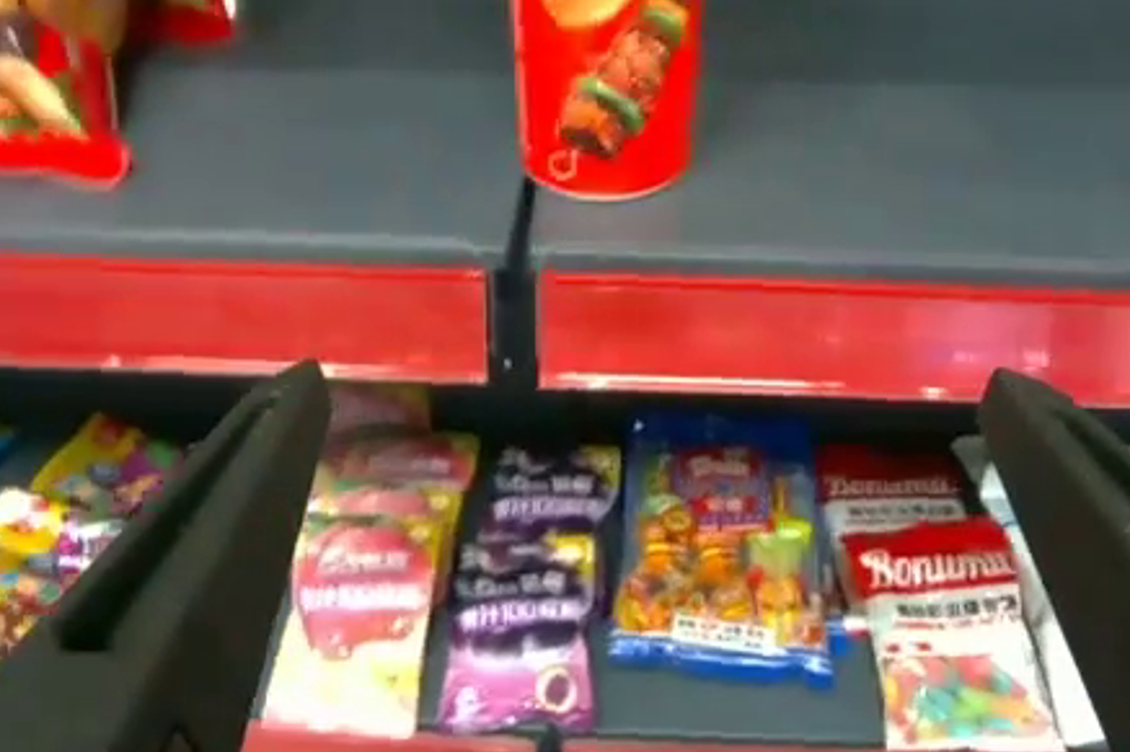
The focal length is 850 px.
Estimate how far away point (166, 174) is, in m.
0.328
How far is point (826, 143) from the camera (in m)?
0.338
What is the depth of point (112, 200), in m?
0.316
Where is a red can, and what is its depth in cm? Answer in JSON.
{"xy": [606, 6], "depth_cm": 26.6}
